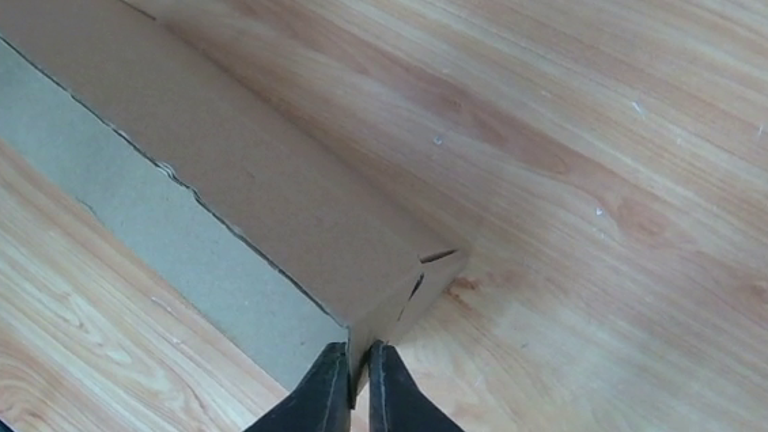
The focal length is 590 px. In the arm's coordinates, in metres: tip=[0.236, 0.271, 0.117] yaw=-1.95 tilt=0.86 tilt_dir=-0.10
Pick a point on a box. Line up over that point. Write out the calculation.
Box: pixel (297, 256)
Where the gripper would land: (419, 316)
Error right in the picture: about -0.009 m
Error up in the picture: about 0.025 m
Picture right, in the arm's axes = (cos(yaw), sin(yaw)) = (cos(-1.95), sin(-1.95)) = (-0.370, -0.929)
Picture up, in the arm's axes = (-sin(yaw), cos(yaw)) = (0.929, -0.370)
Move = error right * picture right + error up * picture up = -0.009 * (-0.370, -0.929) + 0.025 * (0.929, -0.370) = (0.027, -0.001) m
Goal = tip + move = (0.236, 0.271) + (0.027, -0.001) = (0.263, 0.270) m
Distance to move = sqrt(0.027^2 + (-0.001)^2) = 0.027 m
Lined up to begin with (within 0.02 m)? 0.027 >= 0.02, so no
